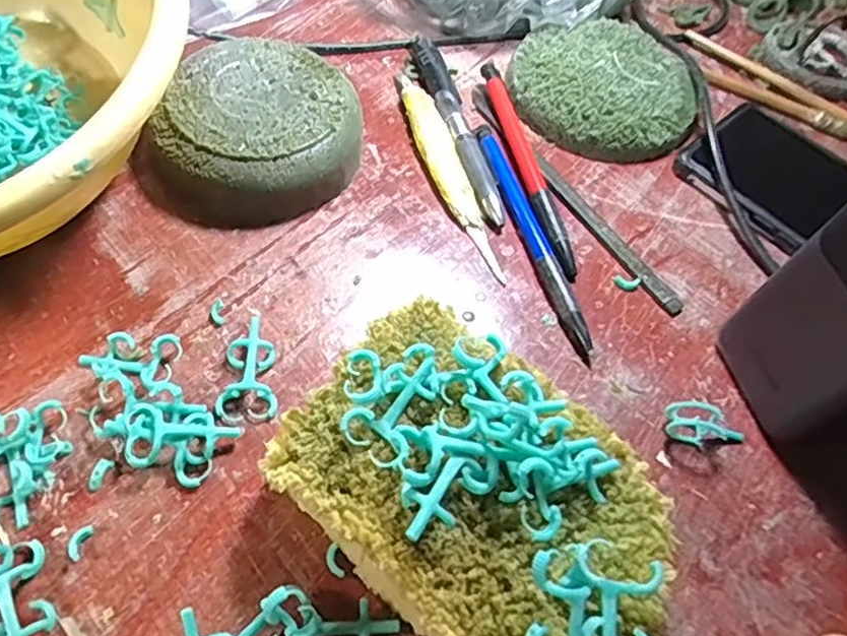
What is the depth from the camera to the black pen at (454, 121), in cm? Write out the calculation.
Edge pixels: (416, 36), (503, 228)
Physical size parallel to the image plane ≈ 11.7 cm
Size in pixels = √((503 - 416)² + (228 - 36)²) = 211 px
Focal length ≈ 650 px
Depth = focal length × physical size / size in pixels = 650 × 11.7 / 211 = 36.0 cm
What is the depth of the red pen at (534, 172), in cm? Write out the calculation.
Edge pixels: (484, 64), (575, 278)
Physical size parallel to the image plane ≈ 12.3 cm
Size in pixels = √((575 - 484)² + (278 - 64)²) = 233 px
Depth = focal length × physical size / size in pixels = 650 × 12.3 / 233 = 34.3 cm
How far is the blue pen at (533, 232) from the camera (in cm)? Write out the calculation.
Edge pixels: (482, 126), (591, 363)
Physical size parallel to the image plane ≈ 12.9 cm
Size in pixels = √((591 - 482)² + (363 - 126)²) = 261 px
Depth = focal length × physical size / size in pixels = 650 × 12.9 / 261 = 32.1 cm
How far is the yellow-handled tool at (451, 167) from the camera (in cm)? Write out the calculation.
Edge pixels: (416, 83), (500, 285)
Physical size parallel to the image plane ≈ 11.5 cm
Size in pixels = √((500 - 416)² + (285 - 83)²) = 219 px
Depth = focal length × physical size / size in pixels = 650 × 11.5 / 219 = 34.1 cm
